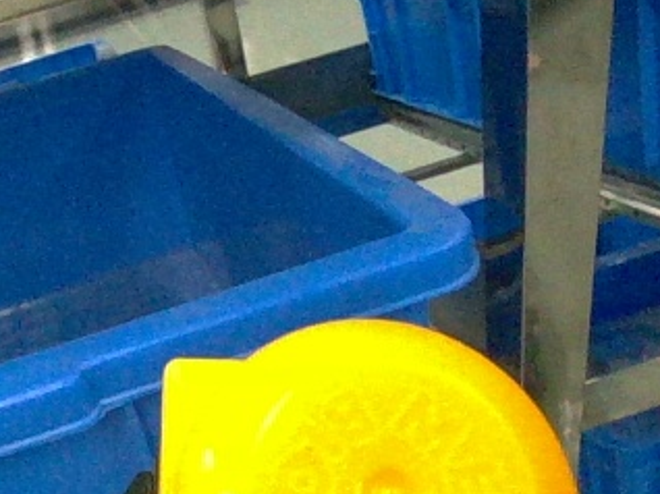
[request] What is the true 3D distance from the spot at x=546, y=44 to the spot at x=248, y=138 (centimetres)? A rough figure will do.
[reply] 14 cm
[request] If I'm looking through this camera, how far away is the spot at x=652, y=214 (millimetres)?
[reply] 679 mm
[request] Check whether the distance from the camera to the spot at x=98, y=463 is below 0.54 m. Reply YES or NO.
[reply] YES
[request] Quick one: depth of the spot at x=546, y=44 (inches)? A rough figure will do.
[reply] 14 in
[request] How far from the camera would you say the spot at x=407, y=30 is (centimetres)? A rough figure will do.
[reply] 100 cm
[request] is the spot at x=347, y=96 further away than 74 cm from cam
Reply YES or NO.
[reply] YES
